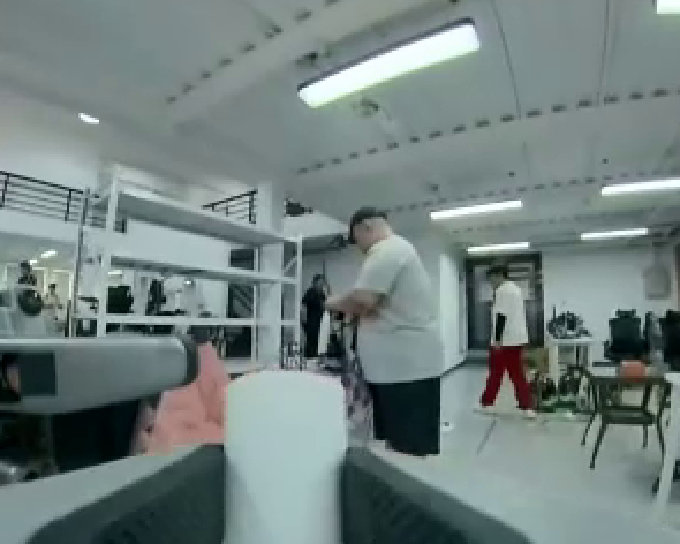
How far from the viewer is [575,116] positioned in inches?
118.31

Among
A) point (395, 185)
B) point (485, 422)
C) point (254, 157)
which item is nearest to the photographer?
point (485, 422)

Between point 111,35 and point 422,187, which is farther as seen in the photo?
point 422,187

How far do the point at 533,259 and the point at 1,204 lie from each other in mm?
11428

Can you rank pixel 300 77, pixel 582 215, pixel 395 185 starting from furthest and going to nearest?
pixel 582 215 → pixel 395 185 → pixel 300 77

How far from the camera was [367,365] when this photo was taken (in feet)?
5.778

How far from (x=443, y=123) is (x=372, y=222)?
2.082m

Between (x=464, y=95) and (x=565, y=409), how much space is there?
3501 mm

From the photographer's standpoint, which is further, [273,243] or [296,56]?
[273,243]

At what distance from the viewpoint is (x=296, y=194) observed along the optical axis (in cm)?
507.0

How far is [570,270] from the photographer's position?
6466 millimetres

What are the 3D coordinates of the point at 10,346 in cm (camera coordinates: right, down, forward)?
(-14.6, 3.4, 11.2)

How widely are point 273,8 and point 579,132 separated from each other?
3300 millimetres

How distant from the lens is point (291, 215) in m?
6.398

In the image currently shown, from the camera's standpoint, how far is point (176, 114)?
108.44 inches

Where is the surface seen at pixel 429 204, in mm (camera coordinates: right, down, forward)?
(1487, -1109, 5666)

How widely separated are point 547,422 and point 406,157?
10.932 feet

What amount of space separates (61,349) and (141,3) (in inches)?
101.62

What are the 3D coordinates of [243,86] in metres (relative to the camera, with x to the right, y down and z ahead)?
(-0.707, -1.430, 2.399)

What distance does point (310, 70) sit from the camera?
8.351ft

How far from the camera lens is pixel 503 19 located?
198.7cm

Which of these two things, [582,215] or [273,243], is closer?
[273,243]

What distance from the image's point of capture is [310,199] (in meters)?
5.273
